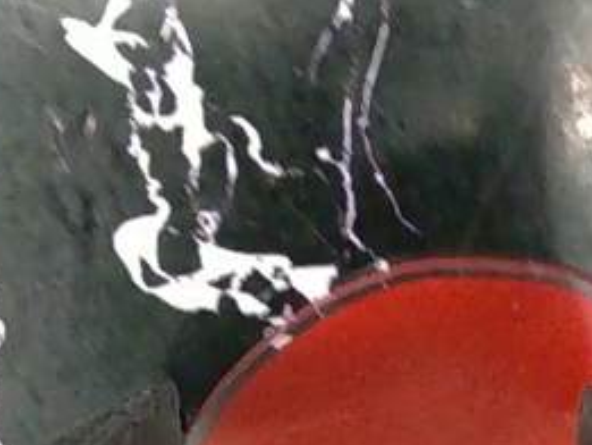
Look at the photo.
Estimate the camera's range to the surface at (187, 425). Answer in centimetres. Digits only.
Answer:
15.5
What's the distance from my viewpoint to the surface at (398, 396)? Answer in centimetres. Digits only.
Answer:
15.0
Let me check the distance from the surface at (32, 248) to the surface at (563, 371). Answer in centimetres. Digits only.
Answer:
8.0
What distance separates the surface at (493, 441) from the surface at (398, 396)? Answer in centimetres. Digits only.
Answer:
1.8
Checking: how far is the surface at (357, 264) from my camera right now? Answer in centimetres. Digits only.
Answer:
14.4
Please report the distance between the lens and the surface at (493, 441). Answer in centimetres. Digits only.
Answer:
15.3
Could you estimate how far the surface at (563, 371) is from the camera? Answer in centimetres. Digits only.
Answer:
14.8
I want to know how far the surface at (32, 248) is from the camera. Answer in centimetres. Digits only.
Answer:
14.4
